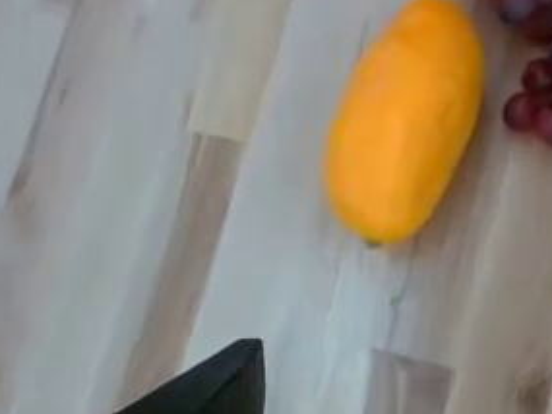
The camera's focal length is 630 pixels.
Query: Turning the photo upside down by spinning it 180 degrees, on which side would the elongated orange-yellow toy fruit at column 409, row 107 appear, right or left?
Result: left
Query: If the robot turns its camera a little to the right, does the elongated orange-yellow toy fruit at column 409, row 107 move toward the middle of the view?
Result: yes
